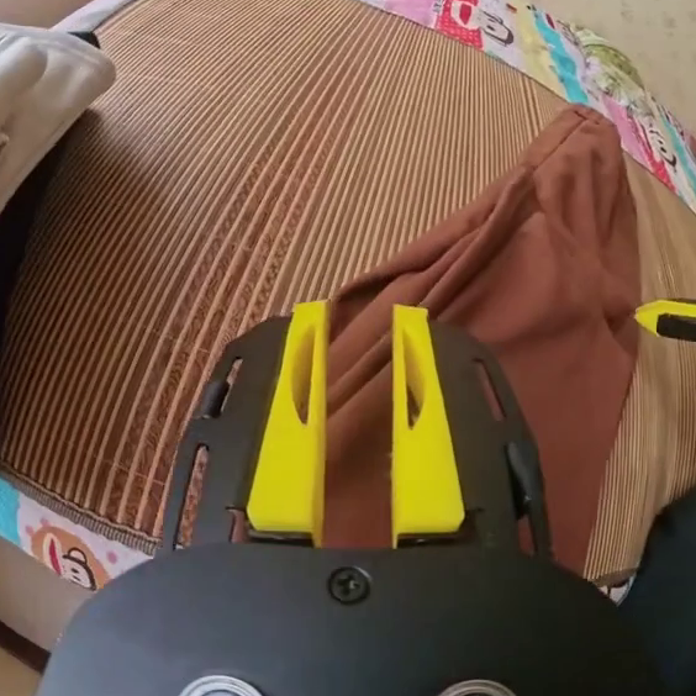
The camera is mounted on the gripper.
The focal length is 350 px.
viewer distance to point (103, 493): 19 cm
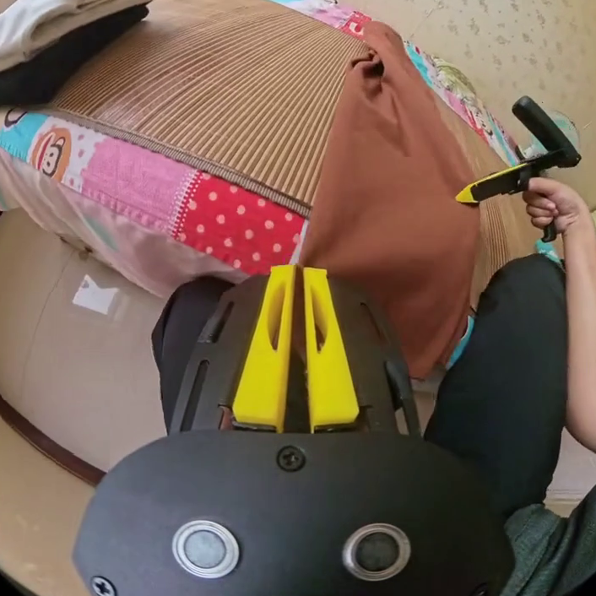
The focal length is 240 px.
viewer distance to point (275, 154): 22 cm
